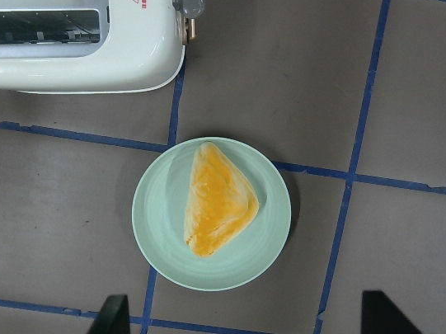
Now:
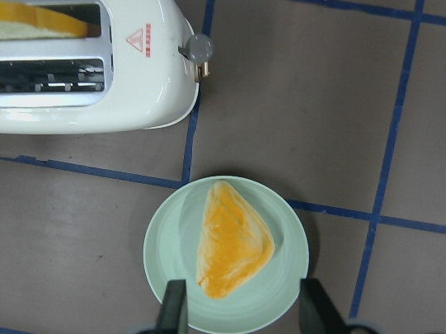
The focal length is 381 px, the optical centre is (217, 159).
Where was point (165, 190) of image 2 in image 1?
[151, 154]
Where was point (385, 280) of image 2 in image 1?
[360, 235]
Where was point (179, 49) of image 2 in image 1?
[173, 3]
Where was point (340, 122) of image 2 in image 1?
[318, 86]
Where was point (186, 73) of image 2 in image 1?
[178, 29]
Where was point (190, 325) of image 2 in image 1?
[179, 283]
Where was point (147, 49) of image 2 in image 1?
[143, 0]
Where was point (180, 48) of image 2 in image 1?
[173, 2]
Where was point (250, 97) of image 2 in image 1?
[233, 62]
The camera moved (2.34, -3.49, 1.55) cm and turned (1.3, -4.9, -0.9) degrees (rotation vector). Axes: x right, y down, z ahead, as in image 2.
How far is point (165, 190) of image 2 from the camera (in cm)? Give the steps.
Same point in image 1: (151, 154)
Lens distortion: small
Corrected for the turn = (151, 154) rotated by (-1.3, 4.9, 0.9) degrees = (184, 162)
Parallax in y = 162 - 190 = -28 px
Pixels from centre = 162 - 159 = 3 px
Depth = (focal length × move down - pixels from centre × move ahead) / parallax = (381 × (-3.49) - 3 × 1.55) / (-28) = (-1329.69 - 4.65) / (-28) = -1334.34 / (-28) = 47.7 cm
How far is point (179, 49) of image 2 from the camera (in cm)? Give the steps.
Same point in image 1: (173, 3)
Lens distortion: small
Corrected for the turn = (173, 3) rotated by (-1.3, 4.9, 0.9) degrees = (208, 13)
Parallax in y = 13 - 49 = -36 px
Pixels from centre = 13 - 159 = -146 px
Depth = (focal length × move down - pixels from centre × move ahead) / parallax = (381 × (-3.49) - (-146) × 1.55) / (-36) = (-1329.69 - (-226.3)) / (-36) = -1103.39 / (-36) = 30.6 cm
